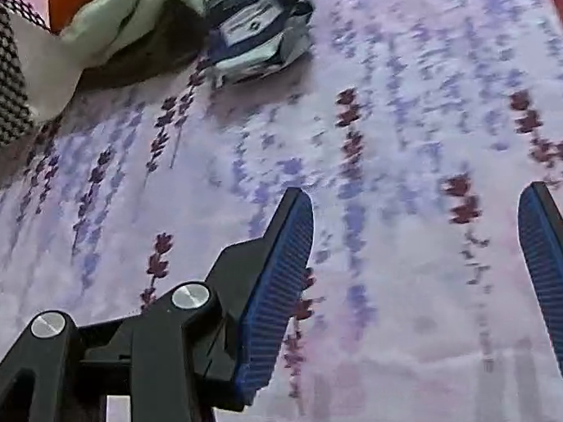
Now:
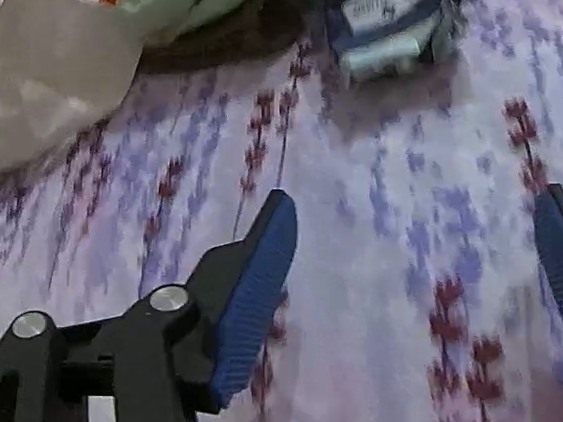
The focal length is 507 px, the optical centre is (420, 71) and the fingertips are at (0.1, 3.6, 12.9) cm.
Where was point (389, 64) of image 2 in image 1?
[252, 68]
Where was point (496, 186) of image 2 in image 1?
[324, 156]
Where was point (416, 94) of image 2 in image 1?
[276, 90]
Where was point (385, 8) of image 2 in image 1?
[252, 25]
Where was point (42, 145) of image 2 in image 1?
[8, 152]
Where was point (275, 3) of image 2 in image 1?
[179, 27]
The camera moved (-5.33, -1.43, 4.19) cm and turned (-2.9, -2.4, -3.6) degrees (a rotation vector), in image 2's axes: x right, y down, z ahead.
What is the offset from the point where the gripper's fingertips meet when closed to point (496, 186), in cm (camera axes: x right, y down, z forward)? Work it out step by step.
In image 1: (324, 156)
Lens distortion: small
Corrected for the turn = (324, 156) rotated by (2.9, 2.4, 3.6) degrees = (342, 124)
Shift in x = 342 - 496 = -154 px
Pixels from centre = 342 - 420 = -78 px
Depth = (focal length × move right - pixels from centre × move ahead) / shift = (507 × (-5.33) - (-78) × 4.19) / (-154) = (-2702.31 - (-326.82)) / (-154) = -2375.49 / (-154) = 15.4 cm
Right of the camera = (x - centre x) × depth / focal length = (496 - 420) × 15.4 / 507 = 2.3 cm
Down from the camera = (y - centre y) × depth / focal length = (186 - 71) × 15.4 / 507 = 3.5 cm
Offset = (right, down, depth) - fingertips = (2.3, 3.5, 15.4) - (0.1, 3.6, 12.9) = (2.2, -0.1, 2.5) cm
Between the fingers? no
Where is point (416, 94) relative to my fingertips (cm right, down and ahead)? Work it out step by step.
In image 1: (276, 90)
Lens distortion: small
Corrected for the turn = (276, 90) rotated by (2.9, 2.4, 3.6) degrees = (299, 56)
Shift in x = 299 - 416 = -117 px
Pixels from centre = 299 - 420 = -121 px
Depth = (focal length × move right - pixels from centre × move ahead) / shift = (507 × (-5.33) - (-121) × 4.19) / (-117) = (-2702.31 - (-506.99)) / (-117) = -2195.32 / (-117) = 18.8 cm
Right of the camera = (x - centre x) × depth / focal length = (416 - 420) × 18.8 / 507 = -0.1 cm
Down from the camera = (y - centre y) × depth / focal length = (94 - 71) × 18.8 / 507 = 0.9 cm
Offset = (right, down, depth) - fingertips = (-0.1, 0.9, 18.8) - (0.1, 3.6, 12.9) = (-0.2, -2.7, 5.9) cm
Between the fingers? no
